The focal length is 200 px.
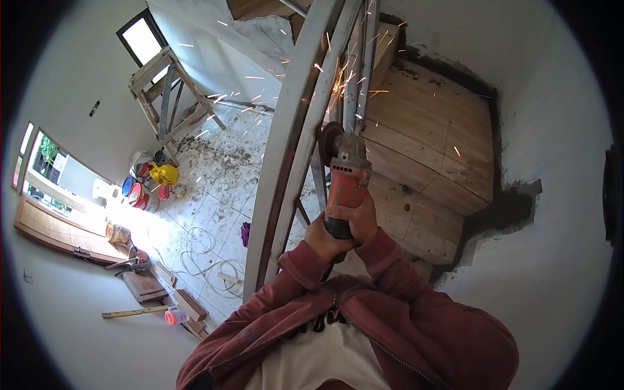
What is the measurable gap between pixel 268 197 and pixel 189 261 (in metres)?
2.099

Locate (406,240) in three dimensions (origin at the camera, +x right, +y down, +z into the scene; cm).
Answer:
(44.0, 21.0, 86.5)

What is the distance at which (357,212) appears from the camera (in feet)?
1.054

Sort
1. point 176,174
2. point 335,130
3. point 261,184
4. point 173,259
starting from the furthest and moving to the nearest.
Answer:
point 176,174 > point 173,259 > point 335,130 > point 261,184

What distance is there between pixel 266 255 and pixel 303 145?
0.690 ft

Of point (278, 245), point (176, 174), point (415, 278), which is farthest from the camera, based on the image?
point (176, 174)

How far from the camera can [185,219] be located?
1954 mm

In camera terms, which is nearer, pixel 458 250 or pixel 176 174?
pixel 458 250

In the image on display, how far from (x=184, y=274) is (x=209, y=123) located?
2041mm

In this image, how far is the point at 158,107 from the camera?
5.448ft

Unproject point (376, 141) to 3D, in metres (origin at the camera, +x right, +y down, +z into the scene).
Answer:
(0.262, -0.230, 0.793)

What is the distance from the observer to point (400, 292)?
0.995 feet

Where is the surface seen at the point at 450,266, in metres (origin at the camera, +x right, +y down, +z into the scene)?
(0.696, 0.361, 0.805)

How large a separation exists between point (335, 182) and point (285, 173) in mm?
104

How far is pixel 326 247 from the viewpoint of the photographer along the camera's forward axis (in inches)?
13.27

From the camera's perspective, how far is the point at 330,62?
0.288 meters

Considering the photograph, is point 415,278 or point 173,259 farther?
point 173,259

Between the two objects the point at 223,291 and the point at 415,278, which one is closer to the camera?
the point at 415,278

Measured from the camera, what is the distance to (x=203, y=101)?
6.248 ft

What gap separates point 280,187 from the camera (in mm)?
294

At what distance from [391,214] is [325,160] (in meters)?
0.653

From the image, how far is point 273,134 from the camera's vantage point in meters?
0.254

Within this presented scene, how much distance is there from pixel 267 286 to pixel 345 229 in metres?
0.179
